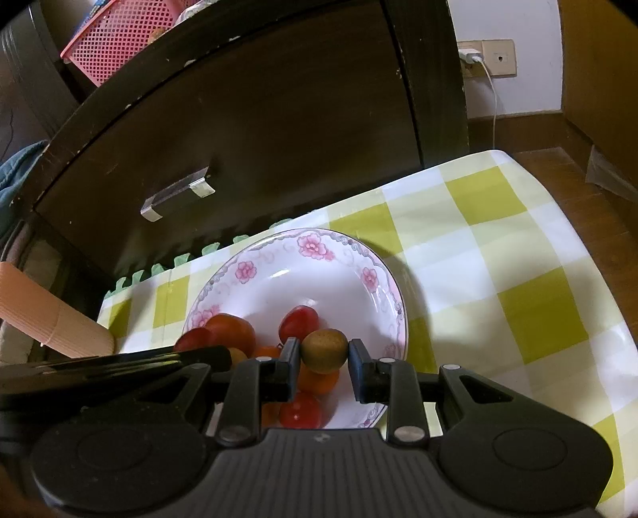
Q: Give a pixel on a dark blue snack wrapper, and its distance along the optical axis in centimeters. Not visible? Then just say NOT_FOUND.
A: NOT_FOUND
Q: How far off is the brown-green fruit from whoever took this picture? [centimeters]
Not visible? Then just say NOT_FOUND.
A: 13.7 centimetres.
